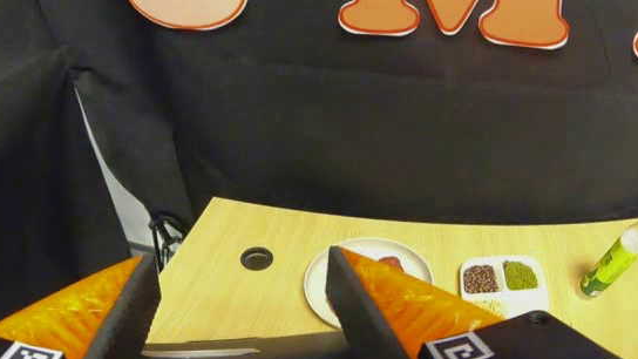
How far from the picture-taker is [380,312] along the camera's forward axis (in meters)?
0.115

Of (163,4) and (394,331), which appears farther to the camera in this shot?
(163,4)

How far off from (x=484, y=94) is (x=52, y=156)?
0.923 meters

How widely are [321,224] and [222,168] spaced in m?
0.281

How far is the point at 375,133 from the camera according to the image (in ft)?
2.077

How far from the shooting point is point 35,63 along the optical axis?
0.611 meters

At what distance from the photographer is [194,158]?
879 mm

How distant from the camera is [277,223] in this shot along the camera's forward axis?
732mm

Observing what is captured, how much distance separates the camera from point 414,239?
0.685 metres

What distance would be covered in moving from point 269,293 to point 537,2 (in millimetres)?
631

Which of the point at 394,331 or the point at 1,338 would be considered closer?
the point at 1,338

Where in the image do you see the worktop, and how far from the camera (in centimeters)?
[229, 293], 58.1 centimeters

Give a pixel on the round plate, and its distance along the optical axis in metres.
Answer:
(414, 262), 0.618 metres

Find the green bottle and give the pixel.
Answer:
(613, 258)

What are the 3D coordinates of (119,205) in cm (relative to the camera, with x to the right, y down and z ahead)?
(-61.9, 12.1, 107.0)

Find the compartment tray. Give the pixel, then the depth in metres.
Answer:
[501, 278], 0.573 metres

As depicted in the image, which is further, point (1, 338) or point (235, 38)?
point (235, 38)

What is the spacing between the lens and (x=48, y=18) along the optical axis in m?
0.620

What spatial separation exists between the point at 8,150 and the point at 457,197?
914 millimetres

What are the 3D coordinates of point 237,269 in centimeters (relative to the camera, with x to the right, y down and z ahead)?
(-13.2, 18.1, 62.8)

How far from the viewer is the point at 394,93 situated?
0.568m
